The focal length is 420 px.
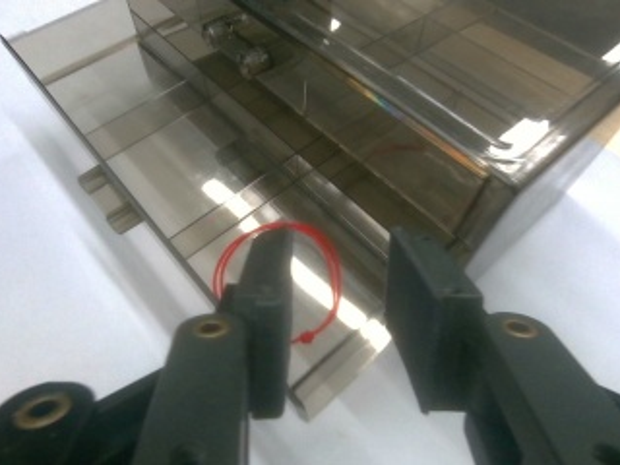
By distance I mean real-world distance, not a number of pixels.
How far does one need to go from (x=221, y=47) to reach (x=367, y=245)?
11.5 cm

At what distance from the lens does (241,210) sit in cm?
23.0

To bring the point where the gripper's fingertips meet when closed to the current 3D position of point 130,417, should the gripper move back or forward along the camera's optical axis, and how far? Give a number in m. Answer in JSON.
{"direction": "back", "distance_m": 0.053}

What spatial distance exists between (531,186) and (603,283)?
0.139 metres

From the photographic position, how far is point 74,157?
0.810 ft

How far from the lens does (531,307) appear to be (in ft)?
0.671

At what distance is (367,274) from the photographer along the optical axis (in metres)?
0.211

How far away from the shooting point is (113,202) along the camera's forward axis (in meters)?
0.167

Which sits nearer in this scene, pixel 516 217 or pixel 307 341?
pixel 516 217

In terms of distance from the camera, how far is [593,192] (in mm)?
244

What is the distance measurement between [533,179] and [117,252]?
18.9 centimetres

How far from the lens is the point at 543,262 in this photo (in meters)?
0.219

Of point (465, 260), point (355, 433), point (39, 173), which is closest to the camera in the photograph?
point (465, 260)

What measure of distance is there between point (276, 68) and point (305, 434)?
0.479ft

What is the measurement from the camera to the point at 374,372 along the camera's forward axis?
0.186 m

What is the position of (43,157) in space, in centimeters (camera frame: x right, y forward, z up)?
(-15.8, 24.5, 4.4)

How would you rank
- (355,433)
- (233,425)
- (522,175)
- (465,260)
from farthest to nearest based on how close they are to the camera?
(355,433), (465,260), (522,175), (233,425)

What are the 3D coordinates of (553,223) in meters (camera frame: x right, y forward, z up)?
(0.133, 0.232, 0.005)

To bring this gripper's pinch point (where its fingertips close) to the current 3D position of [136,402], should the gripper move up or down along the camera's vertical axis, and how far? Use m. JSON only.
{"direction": "down", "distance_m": 0.018}

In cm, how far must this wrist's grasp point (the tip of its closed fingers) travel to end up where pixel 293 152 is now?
8.3

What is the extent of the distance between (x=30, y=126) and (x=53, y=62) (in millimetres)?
57

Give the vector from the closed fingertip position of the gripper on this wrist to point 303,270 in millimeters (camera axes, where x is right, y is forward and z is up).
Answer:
(-11, 99, -12)

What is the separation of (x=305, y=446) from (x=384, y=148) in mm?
121

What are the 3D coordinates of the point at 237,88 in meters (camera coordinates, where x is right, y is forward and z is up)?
(-0.035, 0.201, 0.069)

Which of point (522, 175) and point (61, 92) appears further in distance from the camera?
point (61, 92)

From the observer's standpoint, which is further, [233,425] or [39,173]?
[39,173]

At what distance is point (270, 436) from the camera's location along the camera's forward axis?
171 millimetres
